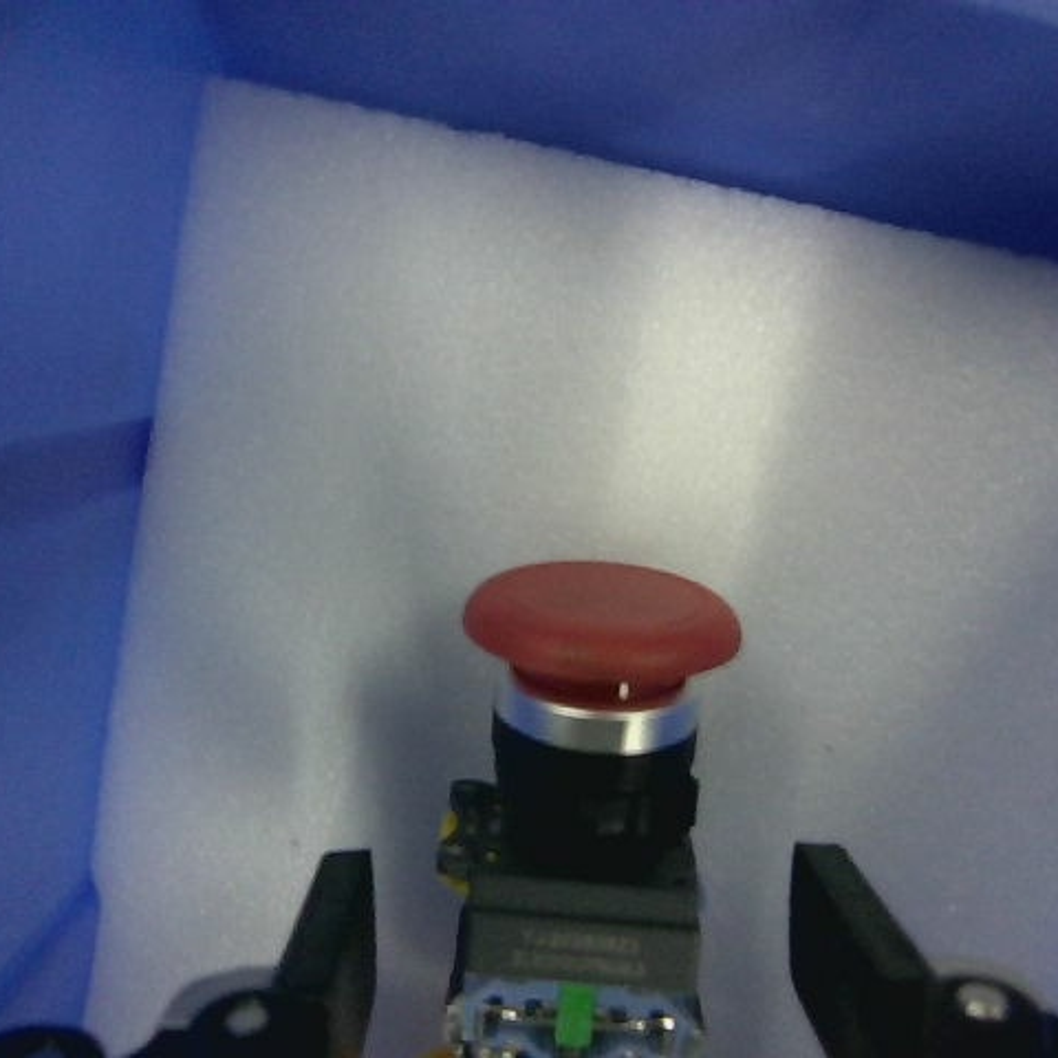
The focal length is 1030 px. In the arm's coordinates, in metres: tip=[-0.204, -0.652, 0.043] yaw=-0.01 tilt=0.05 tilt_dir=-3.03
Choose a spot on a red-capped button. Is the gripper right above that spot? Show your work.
Red-capped button: pixel (596, 633)
Spot straight below the gripper: (580, 898)
Gap right in the image: about 0.002 m
Gap up in the image: about 0.046 m
Image right, in the arm's axes = (cos(yaw), sin(yaw)) = (cos(-0.01), sin(-0.01)) = (1.000, -0.010)
Image up, in the arm's axes = (-sin(yaw), cos(yaw)) = (0.010, 1.000)
Move = gap right * image right + gap up * image up = 0.002 * (1.000, -0.010) + 0.046 * (0.010, 1.000) = (0.002, 0.046) m
Target = tip + move = (-0.204, -0.652) + (0.002, 0.046) = (-0.202, -0.606) m
Distance to move = sqrt(0.002^2 + 0.046^2) = 0.046 m
Lined up (within 0.02 m)? 0.046 >= 0.02, so no
